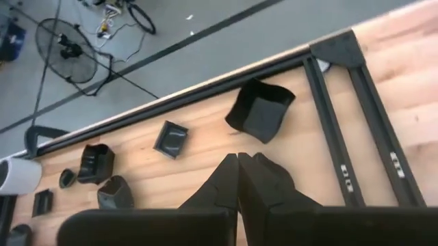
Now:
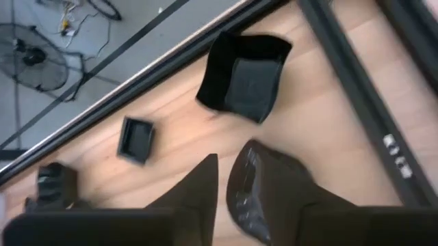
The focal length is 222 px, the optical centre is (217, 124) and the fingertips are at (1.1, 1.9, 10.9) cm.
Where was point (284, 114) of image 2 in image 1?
[282, 140]
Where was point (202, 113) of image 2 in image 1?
[226, 130]
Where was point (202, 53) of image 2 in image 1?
[234, 88]
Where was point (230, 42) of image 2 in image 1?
[255, 85]
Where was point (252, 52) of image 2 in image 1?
[268, 95]
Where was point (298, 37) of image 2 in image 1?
[300, 92]
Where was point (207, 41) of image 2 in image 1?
[239, 81]
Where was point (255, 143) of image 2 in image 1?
[260, 156]
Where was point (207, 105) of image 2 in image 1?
[230, 125]
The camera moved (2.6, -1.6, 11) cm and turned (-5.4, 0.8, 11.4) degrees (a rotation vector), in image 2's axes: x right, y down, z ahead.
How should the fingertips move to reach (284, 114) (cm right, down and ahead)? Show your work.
Match in image 1: (282, 140)
Lens distortion: small
Corrected for the turn = (282, 140) rotated by (5.4, -0.8, -11.4) degrees = (278, 106)
Disparity in y = 106 − 114 = -8 px, too small to triangulate
Estimated depth ≈ 23.1 cm
Right of the camera = (x − centre x) × depth ÷ focal length = (284 − 217) × 23.1 ÷ 222 = 7.0 cm
Down from the camera = (y − centre y) × depth ÷ focal length = (114 − 124) × 23.1 ÷ 222 = -1.0 cm
Offset = (right, down, depth) − fingertips = (7.0, -1.0, 23.1) − (1.1, 1.9, 10.9) = (5.9, -2.9, 12.2) cm
Would the fingertips close on that exact spot? no
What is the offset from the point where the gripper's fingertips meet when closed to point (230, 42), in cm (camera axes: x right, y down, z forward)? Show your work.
Match in image 1: (255, 85)
Lens distortion: small
Corrected for the turn = (255, 85) rotated by (5.4, -0.8, -11.4) degrees = (242, 57)
Disparity in y = 57 − 42 = 15 px
Pixels from centre = 57 − 124 = -67 px
Depth = (focal length × move down − pixels from centre × move ahead) ÷ disparity = (222 × (-1.6) − (-67) × 11) ÷ 15 = (-355.2 − (-737)) ÷ 15 = 381.8 ÷ 15 = 25.5 cm
Right of the camera ≈ 1.5 cm
Down from the camera ≈ -9.6 cm
Offset = (right, down, depth) − fingertips = (1.5, -9.6, 25.5) − (1.1, 1.9, 10.9) = (0.4, -11.5, 14.6) cm
Would the fingertips close on that exact spot? no
